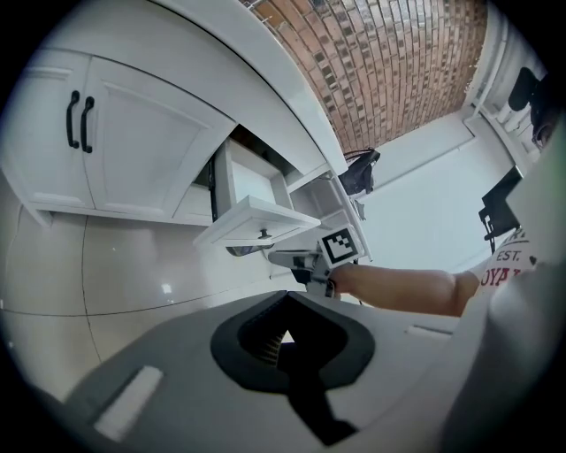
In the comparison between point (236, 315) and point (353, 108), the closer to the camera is point (236, 315).
